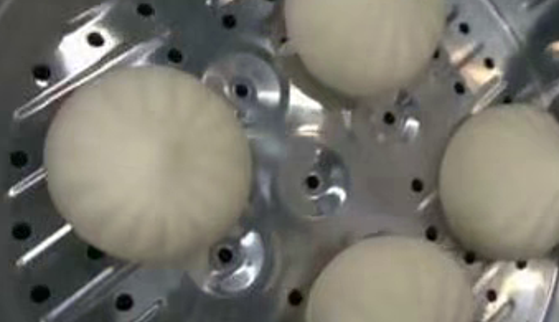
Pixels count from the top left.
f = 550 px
The camera's distance to pixel 230,208 comes out to 21.1 centimetres.
The camera sees pixel 61,23 at a depth of 24.7 centimetres.
In camera coordinates, pixel 305,281 has a depth of 24.1 centimetres.
The z-distance from the camera to pixel 363,220 is 25.1 centimetres.
The camera is separated from pixel 497,61 by 27.8 centimetres.
Looking through the camera, pixel 541,88 is about 27.3 centimetres away.
